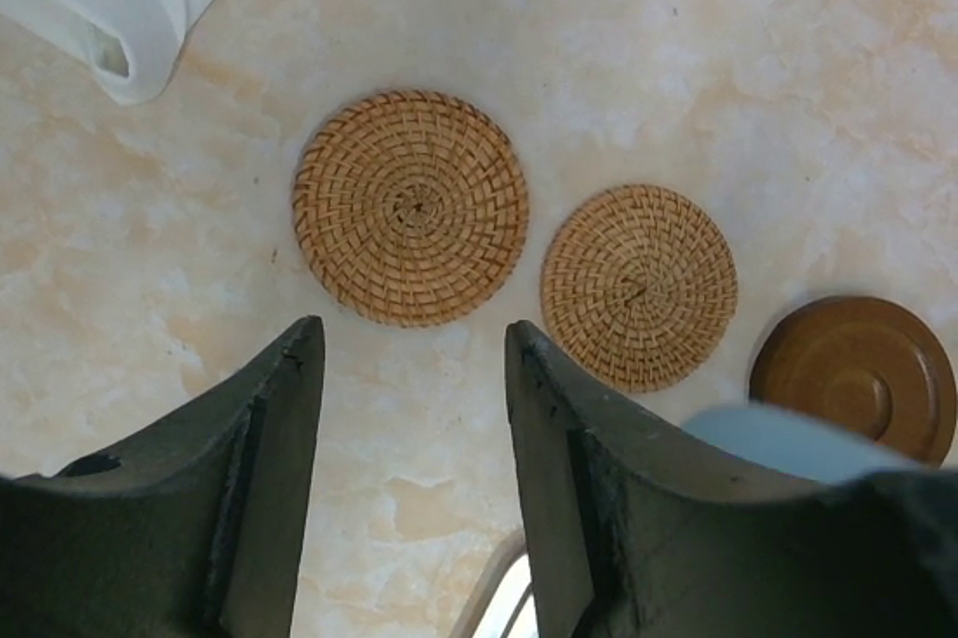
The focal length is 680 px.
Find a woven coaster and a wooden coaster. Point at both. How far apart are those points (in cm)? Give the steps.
Woven coaster: pixel (411, 206), depth ≈ 30.9 cm
Wooden coaster: pixel (851, 362), depth ≈ 33.8 cm
Gap in the image plane ≈ 23.4 cm
Depth gap = 33.8 − 30.9 = 2.9 cm
Distance = √(gap in the image plane² + depth gap²) = √(23.4² + 2.9²) = 23.6 cm
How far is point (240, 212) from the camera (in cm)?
30.2
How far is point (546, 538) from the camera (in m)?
0.103
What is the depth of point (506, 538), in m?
0.318
